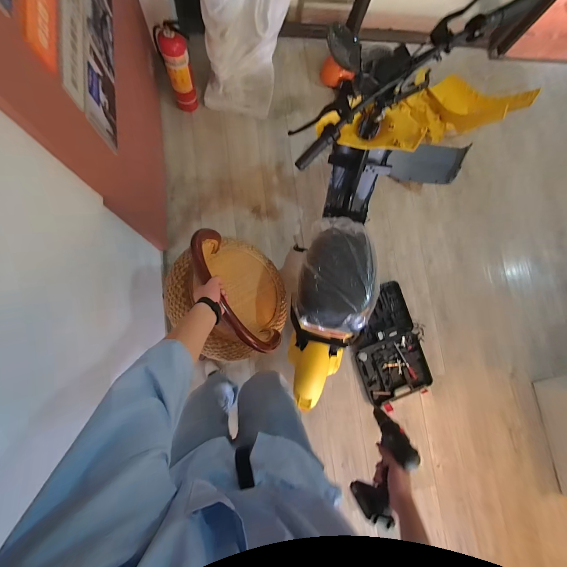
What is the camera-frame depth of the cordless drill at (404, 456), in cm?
66.6
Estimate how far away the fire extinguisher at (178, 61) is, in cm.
137.9
